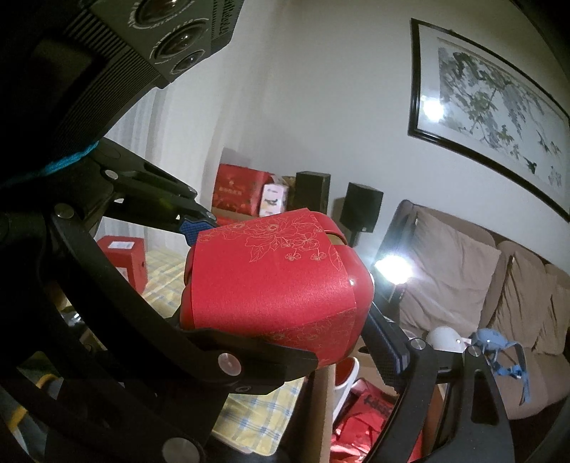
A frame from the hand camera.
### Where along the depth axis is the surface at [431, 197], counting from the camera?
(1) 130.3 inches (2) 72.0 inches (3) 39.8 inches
3

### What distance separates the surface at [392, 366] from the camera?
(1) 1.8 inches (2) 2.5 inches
2

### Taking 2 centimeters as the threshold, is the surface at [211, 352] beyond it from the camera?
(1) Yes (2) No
1

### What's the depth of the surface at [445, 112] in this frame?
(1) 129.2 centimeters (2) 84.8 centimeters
2

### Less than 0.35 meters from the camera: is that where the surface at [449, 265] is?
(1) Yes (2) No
2

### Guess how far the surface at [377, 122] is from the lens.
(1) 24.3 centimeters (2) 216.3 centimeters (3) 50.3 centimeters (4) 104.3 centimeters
4

